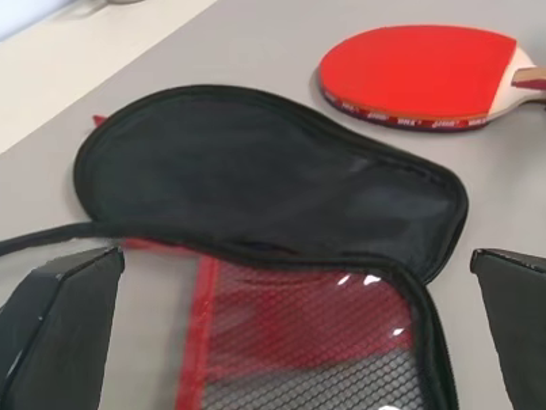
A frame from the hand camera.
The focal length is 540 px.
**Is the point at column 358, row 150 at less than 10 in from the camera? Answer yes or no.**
No.

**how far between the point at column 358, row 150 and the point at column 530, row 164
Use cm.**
11.4 cm.

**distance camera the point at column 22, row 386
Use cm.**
6.0 cm.

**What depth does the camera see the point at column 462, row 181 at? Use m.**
0.362 m.

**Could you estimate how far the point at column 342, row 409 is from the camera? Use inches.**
9.2 in.

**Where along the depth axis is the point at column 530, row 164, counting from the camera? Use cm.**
36.4 cm.

